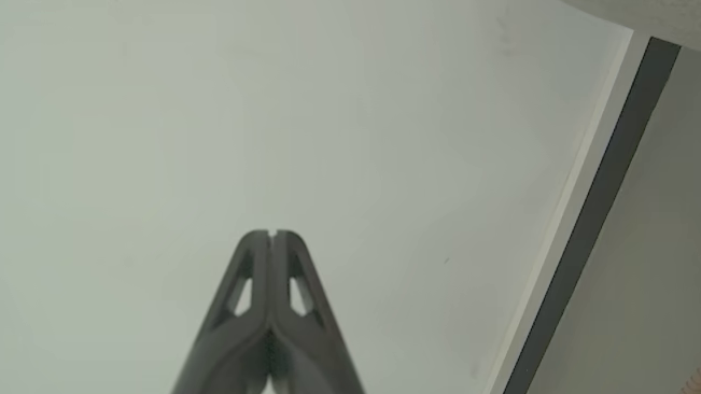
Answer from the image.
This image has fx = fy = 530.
In this picture, how far from the camera is the point at <542, 203>? A rough figure will do.
Answer:
27 in
distance camera the point at <17, 1>
A rough figure will do.
Answer:
19 in
How far does the camera sit from the point at <362, 126>? A rough figure will do.
Answer:
23 in
Give me the depth of the point at <282, 192>. A rough figure will do.
Answer:
24 in
